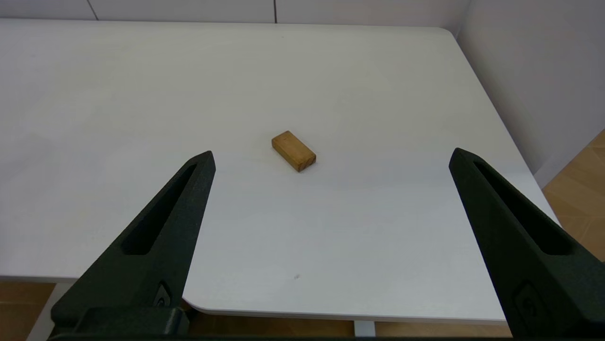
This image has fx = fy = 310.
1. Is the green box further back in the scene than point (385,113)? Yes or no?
This image doesn't seem to have a green box in it.
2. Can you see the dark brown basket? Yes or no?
No
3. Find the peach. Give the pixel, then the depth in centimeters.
I don't see the peach anywhere in the frame.
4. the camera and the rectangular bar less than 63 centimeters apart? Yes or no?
Yes
